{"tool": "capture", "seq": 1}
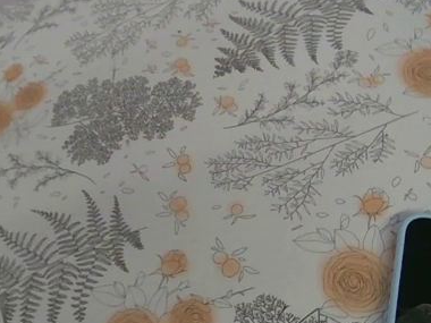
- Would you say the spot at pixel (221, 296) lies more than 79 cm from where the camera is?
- No.
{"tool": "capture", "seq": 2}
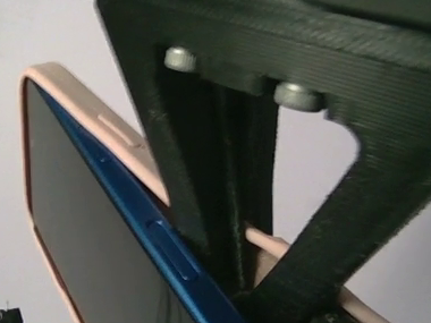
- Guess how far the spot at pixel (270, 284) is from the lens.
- 9.1 cm.
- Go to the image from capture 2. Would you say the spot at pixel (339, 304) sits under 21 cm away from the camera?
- Yes.
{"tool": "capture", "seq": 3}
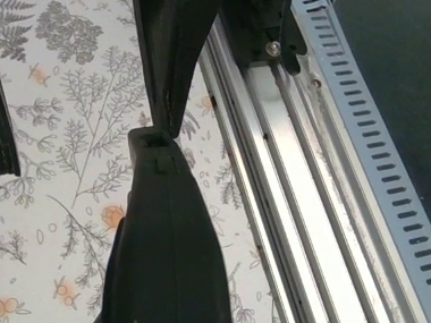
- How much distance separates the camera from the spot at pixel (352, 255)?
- 40.9 cm.
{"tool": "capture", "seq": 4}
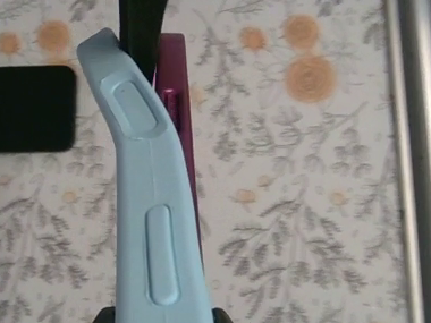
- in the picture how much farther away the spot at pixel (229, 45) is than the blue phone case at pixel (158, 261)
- 33.1 cm.
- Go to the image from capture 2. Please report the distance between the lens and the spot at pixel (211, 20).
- 6.9 cm.
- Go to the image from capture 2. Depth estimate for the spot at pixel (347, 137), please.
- 41.7 cm.
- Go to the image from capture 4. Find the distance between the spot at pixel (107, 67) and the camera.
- 10.8 cm.
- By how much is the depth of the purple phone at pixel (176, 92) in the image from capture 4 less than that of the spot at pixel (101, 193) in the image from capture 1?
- 25.8 cm.
